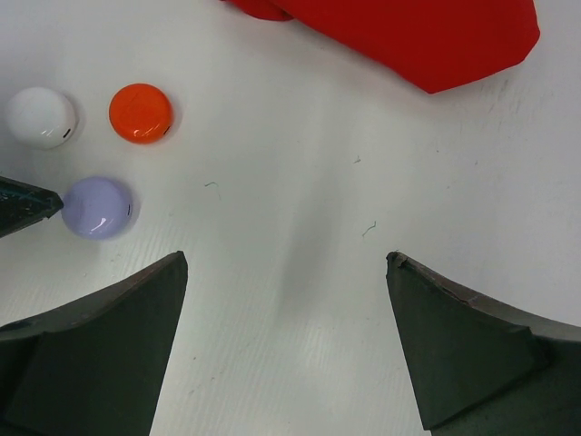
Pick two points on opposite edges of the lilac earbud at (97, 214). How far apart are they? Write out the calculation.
Actual size ~ 4.8 cm
Edge pixels: (97, 176), (97, 239)
Apparent size = 239 - 176 = 63 px
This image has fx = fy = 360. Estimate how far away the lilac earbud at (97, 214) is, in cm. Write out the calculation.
Depth = focal length * actual size / apparent size = 360 * 4.8 / 63 = 27.4 cm
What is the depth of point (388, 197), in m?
0.30
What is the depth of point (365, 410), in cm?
27.2
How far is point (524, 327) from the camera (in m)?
0.07
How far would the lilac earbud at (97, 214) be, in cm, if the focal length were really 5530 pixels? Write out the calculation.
Depth = focal length * actual size / apparent size = 5530 * 4.8 / 63 = 421.3 cm
